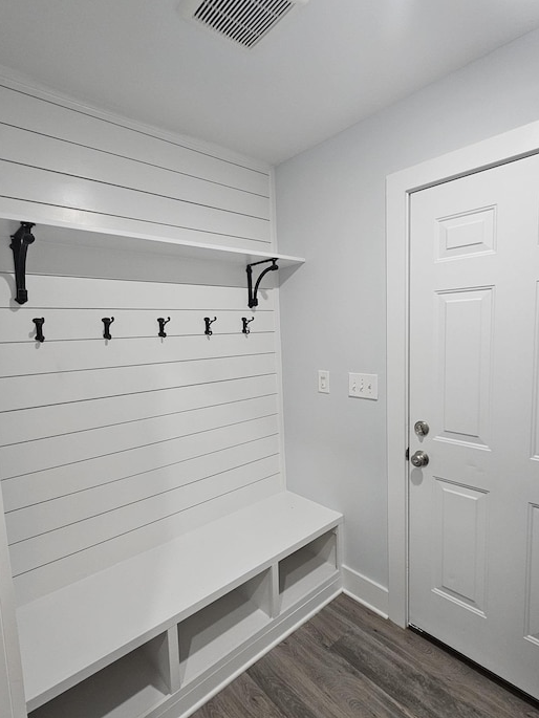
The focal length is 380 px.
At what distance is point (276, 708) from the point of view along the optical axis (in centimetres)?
145

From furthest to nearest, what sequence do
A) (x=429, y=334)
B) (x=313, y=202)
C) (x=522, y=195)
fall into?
(x=313, y=202) → (x=429, y=334) → (x=522, y=195)

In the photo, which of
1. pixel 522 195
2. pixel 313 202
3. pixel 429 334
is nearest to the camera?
pixel 522 195

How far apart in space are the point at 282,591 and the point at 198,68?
234cm

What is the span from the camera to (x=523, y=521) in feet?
4.78

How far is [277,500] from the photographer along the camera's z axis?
7.47 ft

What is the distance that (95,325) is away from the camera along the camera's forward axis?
63.7 inches

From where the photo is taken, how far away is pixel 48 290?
4.90ft

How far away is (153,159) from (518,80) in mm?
1474

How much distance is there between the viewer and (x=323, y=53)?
137cm

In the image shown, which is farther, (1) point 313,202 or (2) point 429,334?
(1) point 313,202

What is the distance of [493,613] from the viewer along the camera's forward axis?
1543 mm

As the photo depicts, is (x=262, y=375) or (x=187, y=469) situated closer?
(x=187, y=469)

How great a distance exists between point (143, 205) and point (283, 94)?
768 millimetres

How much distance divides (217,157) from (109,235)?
896 mm

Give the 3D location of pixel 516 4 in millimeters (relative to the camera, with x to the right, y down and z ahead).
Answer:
(763, -1097, 1197)

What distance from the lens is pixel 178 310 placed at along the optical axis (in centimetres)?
189

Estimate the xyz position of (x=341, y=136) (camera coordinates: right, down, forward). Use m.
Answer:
(0.36, -1.11, 1.91)

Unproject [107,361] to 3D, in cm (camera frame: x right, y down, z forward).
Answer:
(-71, 1, 165)

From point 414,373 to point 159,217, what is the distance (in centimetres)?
139

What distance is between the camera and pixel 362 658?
5.44ft

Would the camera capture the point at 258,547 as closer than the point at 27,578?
No

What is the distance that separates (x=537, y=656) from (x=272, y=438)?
4.84 feet
